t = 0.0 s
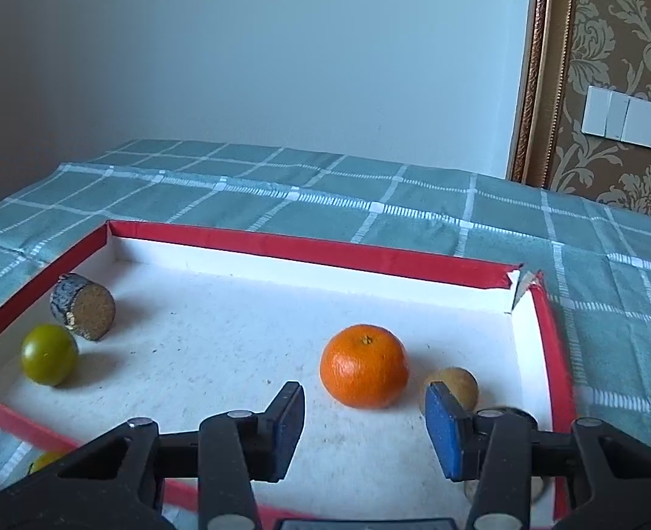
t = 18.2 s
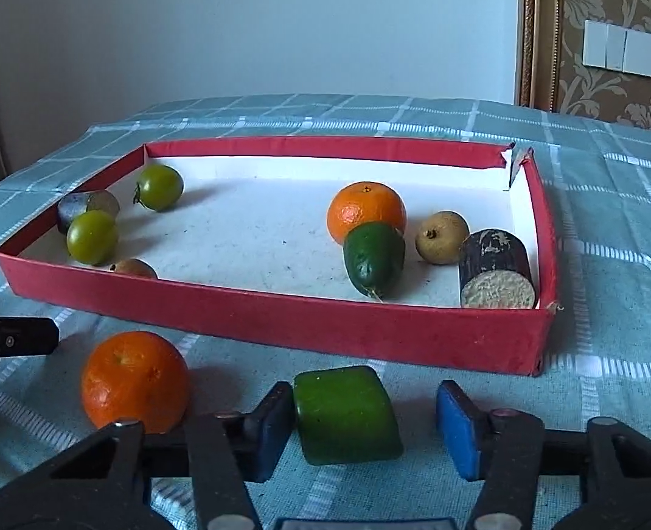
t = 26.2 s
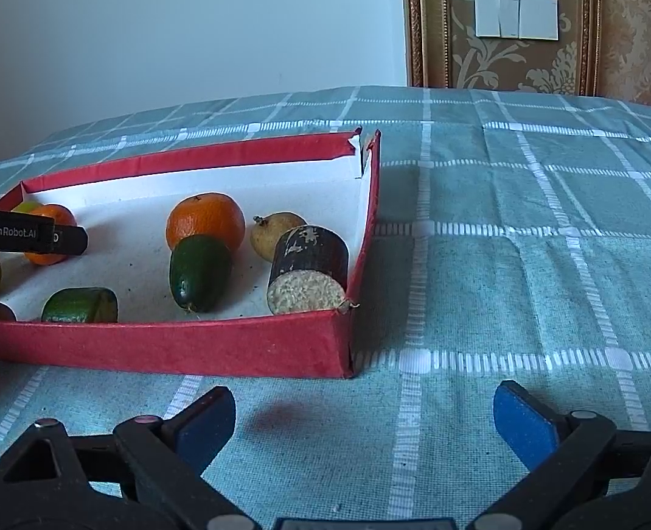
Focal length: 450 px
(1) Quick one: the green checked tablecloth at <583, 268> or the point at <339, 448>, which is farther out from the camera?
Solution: green checked tablecloth at <583, 268>
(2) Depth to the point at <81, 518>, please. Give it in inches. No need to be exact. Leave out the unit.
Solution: 2
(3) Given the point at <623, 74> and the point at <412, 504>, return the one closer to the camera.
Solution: point at <412, 504>
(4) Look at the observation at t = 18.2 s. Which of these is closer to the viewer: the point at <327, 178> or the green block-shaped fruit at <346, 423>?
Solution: green block-shaped fruit at <346, 423>
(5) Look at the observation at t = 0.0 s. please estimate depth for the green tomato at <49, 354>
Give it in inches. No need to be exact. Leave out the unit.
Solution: 8
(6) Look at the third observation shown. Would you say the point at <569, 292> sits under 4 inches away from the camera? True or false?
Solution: false
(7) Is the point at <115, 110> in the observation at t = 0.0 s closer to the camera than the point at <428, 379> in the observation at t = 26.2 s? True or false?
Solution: false
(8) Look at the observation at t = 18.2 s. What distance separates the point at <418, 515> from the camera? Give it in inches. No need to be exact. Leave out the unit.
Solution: 5
